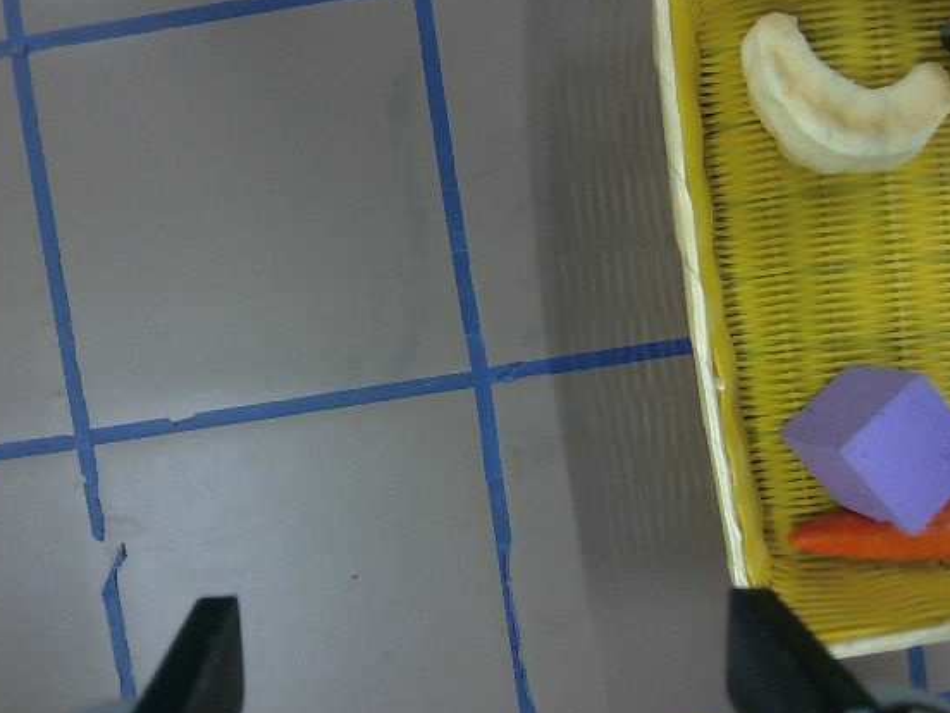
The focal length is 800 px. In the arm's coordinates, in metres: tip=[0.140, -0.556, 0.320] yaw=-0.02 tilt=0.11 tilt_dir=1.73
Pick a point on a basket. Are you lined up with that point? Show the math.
Basket: pixel (816, 276)
Spot straight below the gripper: (457, 423)
Gap right in the image: about 0.209 m
Gap up in the image: about 0.083 m
Image right, in the arm's axes = (cos(yaw), sin(yaw)) = (cos(-0.02), sin(-0.02)) = (1.000, -0.020)
Image up, in the arm's axes = (-sin(yaw), cos(yaw)) = (0.020, 1.000)
Move = gap right * image right + gap up * image up = 0.209 * (1.000, -0.020) + 0.083 * (0.020, 1.000) = (0.211, 0.079) m
New position = tip + move = (0.140, -0.556) + (0.211, 0.079) = (0.351, -0.477) m
Length of the move = sqrt(0.211^2 + 0.079^2) = 0.225 m
Lined up (within 0.02 m)? 0.225 >= 0.02, so no
